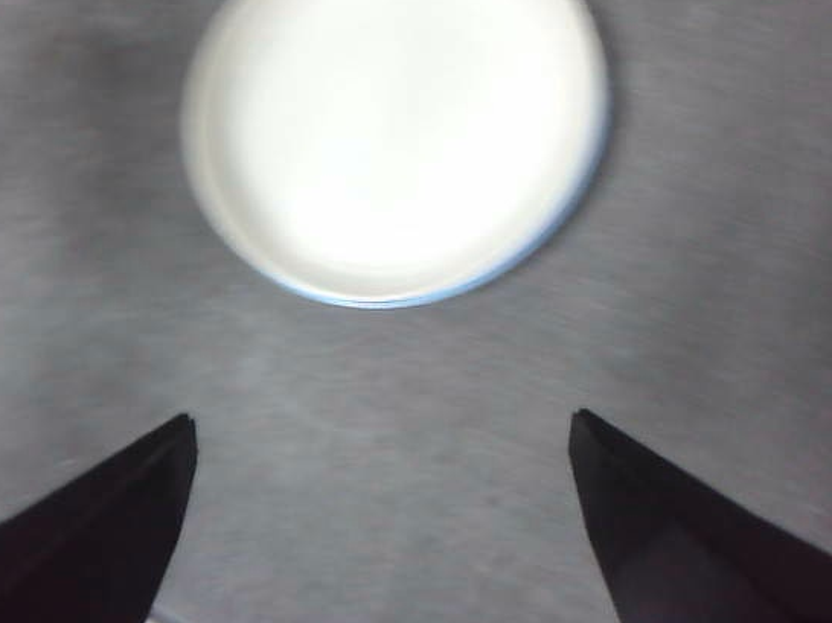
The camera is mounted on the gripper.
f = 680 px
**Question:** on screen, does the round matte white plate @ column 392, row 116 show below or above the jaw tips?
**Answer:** above

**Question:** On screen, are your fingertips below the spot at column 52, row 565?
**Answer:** nope

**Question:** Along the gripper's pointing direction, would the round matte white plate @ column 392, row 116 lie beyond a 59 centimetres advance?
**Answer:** nope

